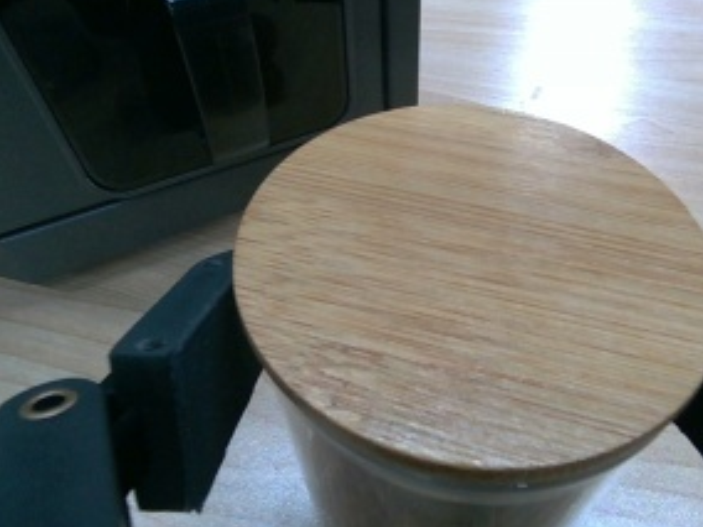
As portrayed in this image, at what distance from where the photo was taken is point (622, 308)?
65mm

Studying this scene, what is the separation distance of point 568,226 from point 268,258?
0.042 metres

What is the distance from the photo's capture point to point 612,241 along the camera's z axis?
0.236 ft

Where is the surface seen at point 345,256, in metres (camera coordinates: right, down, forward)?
(-0.001, -0.001, 0.072)

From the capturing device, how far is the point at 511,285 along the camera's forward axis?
0.068 metres

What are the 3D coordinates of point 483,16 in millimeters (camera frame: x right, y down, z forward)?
(79, -147, 310)

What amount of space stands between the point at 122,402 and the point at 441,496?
4.0 centimetres

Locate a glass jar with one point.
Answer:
(476, 325)

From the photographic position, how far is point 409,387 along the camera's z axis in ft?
0.195

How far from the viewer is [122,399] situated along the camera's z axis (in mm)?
69

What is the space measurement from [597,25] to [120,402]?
1.061ft

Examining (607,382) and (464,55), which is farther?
(464,55)

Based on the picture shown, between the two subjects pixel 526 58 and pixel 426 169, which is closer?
pixel 426 169

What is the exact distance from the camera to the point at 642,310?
0.064 metres

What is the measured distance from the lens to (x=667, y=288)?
6.6 centimetres

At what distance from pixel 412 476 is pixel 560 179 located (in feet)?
0.165

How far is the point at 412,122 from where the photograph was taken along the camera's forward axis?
0.303ft

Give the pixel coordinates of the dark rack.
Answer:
[28, 162]

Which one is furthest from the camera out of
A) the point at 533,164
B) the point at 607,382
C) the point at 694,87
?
the point at 694,87
